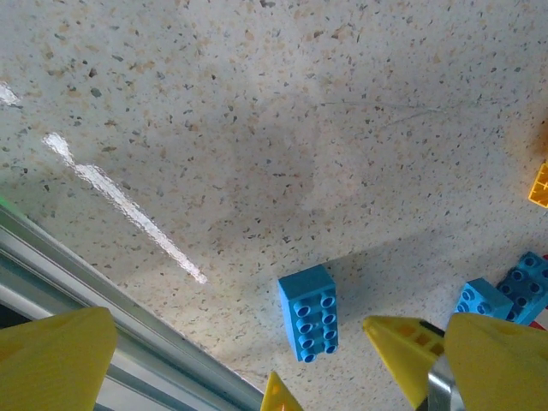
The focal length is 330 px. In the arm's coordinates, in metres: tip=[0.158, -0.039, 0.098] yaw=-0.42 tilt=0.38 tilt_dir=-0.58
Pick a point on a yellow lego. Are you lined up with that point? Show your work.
Yellow lego: at (539, 192)
Going straight down, the gripper lands at: (213, 188)
Offset right in the image ≈ 0.242 m
Offset up in the image ≈ -0.045 m
Image right, in the arm's axes = (cos(yaw), sin(yaw)) = (cos(-0.42), sin(-0.42)) = (0.913, -0.408)
Image up, in the arm's axes = (-sin(yaw), cos(yaw)) = (0.408, 0.913)
Move = offset right × image right + offset up × image up = 0.242 × (0.913, -0.408) + (-0.045) × (0.408, 0.913) = (0.203, -0.140) m
Goal = tip + move = (0.158, -0.039) + (0.203, -0.140) = (0.361, -0.179) m
Distance to move = √(0.203² + (-0.140)²) = 0.247 m
Lined up (within 0.02 m)? 0.247 ≥ 0.02, so no
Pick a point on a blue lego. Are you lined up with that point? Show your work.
Blue lego: at (306, 291)
Going straight down, the gripper lands at: (213, 188)
Offset right in the image ≈ 0.045 m
Offset up in the image ≈ -0.070 m
Image right, in the arm's axes = (cos(yaw), sin(yaw)) = (cos(-0.42), sin(-0.42)) = (0.913, -0.408)
Image up, in the arm's axes = (-sin(yaw), cos(yaw)) = (0.408, 0.913)
Move = offset right × image right + offset up × image up = 0.045 × (0.913, -0.408) + (-0.070) × (0.408, 0.913) = (0.013, -0.082) m
Goal = tip + move = (0.158, -0.039) + (0.013, -0.082) = (0.171, -0.121) m
Distance to move = √(0.013² + (-0.082)²) = 0.083 m
Lined up (within 0.02 m)? 0.083 ≥ 0.02, so no
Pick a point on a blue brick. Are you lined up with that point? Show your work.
Blue brick: at (480, 297)
Going straight down, the gripper lands at: (213, 188)
Offset right in the image ≈ 0.207 m
Offset up in the image ≈ -0.132 m
Image right, in the arm's axes = (cos(yaw), sin(yaw)) = (cos(-0.42), sin(-0.42)) = (0.913, -0.408)
Image up, in the arm's axes = (-sin(yaw), cos(yaw)) = (0.408, 0.913)
Move = offset right × image right + offset up × image up = 0.207 × (0.913, -0.408) + (-0.132) × (0.408, 0.913) = (0.135, -0.205) m
Goal = tip + move = (0.158, -0.039) + (0.135, -0.205) = (0.293, -0.244) m
Distance to move = √(0.135² + (-0.205)²) = 0.245 m
Lined up (within 0.02 m)? 0.245 ≥ 0.02, so no
